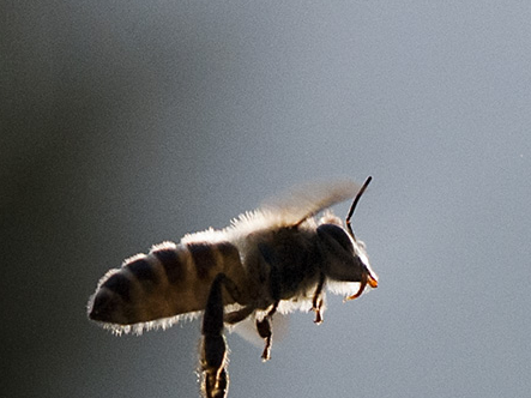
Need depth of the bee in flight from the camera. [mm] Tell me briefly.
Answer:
It's roughly 95 millimetres from the lens.
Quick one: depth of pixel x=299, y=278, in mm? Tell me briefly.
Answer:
It's about 96 millimetres away.
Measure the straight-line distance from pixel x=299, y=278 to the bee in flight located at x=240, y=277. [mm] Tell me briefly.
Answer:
~3 millimetres
